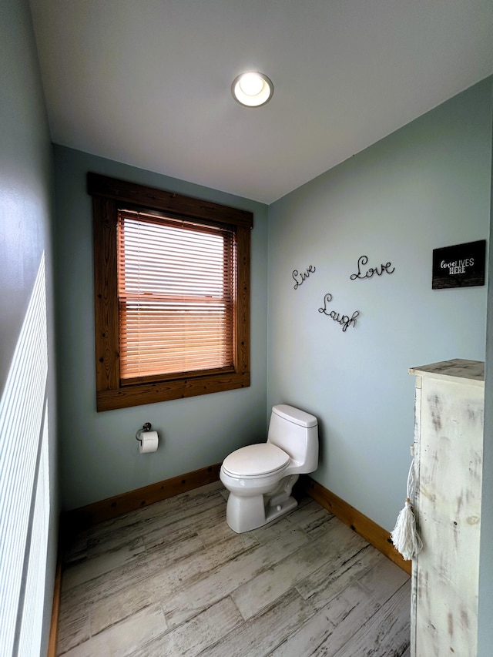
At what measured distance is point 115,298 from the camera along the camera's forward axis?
5.94 ft

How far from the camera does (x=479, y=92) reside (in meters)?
1.16

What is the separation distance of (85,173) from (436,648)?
112 inches

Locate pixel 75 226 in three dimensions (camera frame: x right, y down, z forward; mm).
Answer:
(-1096, -650, 1685)

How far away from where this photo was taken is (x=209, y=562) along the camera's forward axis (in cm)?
152

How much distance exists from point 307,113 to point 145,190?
116 cm

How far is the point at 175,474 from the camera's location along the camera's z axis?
6.82ft

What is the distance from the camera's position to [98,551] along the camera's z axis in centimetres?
158

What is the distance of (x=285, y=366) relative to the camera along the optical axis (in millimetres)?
2307

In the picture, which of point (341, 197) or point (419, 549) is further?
point (341, 197)

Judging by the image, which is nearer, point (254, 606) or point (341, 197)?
point (254, 606)

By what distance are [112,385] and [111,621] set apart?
1.17 meters

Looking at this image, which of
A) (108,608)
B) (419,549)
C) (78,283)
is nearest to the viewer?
(419,549)

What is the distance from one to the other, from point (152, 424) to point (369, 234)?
199 cm

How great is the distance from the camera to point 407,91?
121 centimetres

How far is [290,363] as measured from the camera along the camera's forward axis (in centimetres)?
226

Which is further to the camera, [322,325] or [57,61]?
[322,325]

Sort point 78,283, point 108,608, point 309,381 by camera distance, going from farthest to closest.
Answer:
point 309,381
point 78,283
point 108,608

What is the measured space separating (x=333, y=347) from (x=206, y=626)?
161cm

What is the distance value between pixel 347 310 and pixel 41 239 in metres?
1.68

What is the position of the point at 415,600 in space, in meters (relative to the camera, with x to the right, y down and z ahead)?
(0.64, 1.02, 0.99)

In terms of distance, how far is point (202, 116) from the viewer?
1.37 metres

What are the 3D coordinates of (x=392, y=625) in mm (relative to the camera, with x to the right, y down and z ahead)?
(673, 1368, 1215)
